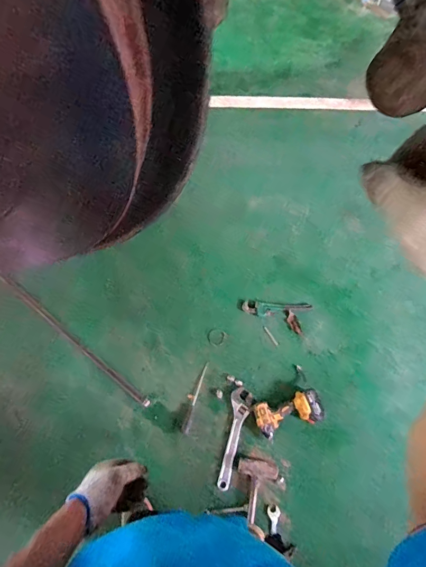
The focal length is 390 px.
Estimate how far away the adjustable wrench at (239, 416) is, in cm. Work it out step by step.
Edges: (243, 386), (227, 491)
Real size across the view ~ 39.3 cm
Size in pixels = sqrt((243 - 227)**2 + (491 - 386)**2) = 106 px
Distance = focal length * real size / size in pixels = 390 * 39.3 / 106 = 144.6 cm
